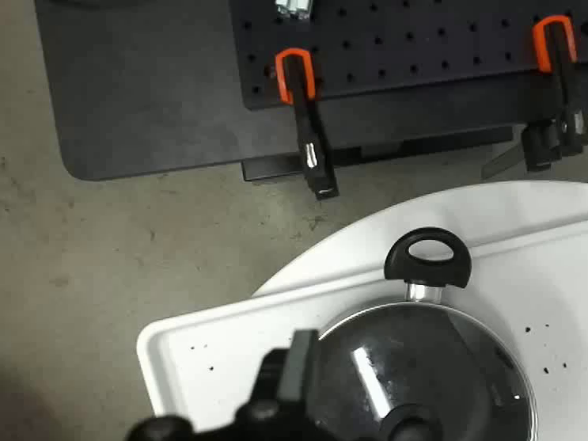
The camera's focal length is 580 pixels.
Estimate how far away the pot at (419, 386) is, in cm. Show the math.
Real size ≈ 19.6 cm
Opposite edges: (347, 314), (531, 393)
Size in pixels = √((531 - 347)² + (393 - 314)²) = 200 px
Distance from the camera = focal length × real size / size in pixels = 580 × 19.6 / 200 = 56.8 cm
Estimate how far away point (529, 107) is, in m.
0.511
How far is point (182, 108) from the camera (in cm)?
52.7
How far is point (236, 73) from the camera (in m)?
0.522
